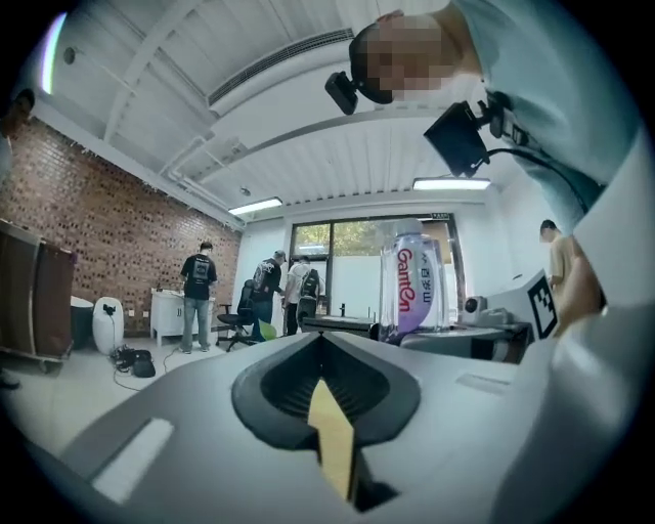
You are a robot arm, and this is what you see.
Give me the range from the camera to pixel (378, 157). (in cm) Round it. Roughly 191 cm
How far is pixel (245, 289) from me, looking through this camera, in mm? Roughly 2767 mm
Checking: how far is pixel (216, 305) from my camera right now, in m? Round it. Roughly 2.89 m
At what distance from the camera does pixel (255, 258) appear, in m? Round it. Roughly 3.48 m
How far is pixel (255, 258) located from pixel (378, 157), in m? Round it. Roughly 3.20 m
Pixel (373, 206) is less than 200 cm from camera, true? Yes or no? No
